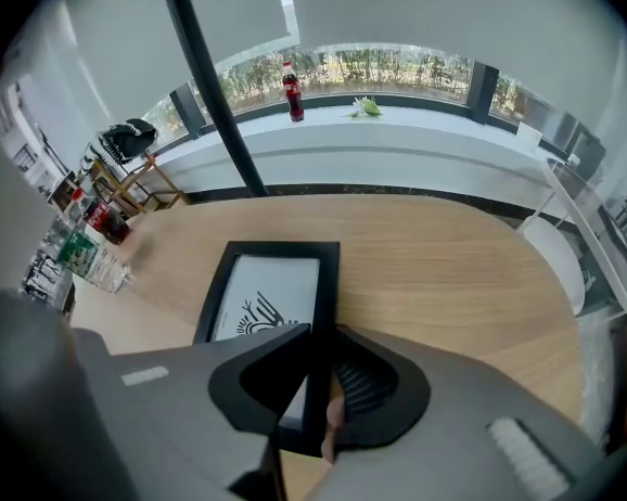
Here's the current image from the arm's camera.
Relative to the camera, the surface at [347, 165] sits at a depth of 651 mm.
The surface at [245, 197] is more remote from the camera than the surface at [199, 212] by 746 mm.
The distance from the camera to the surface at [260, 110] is 722 mm.
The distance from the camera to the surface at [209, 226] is 195 mm.
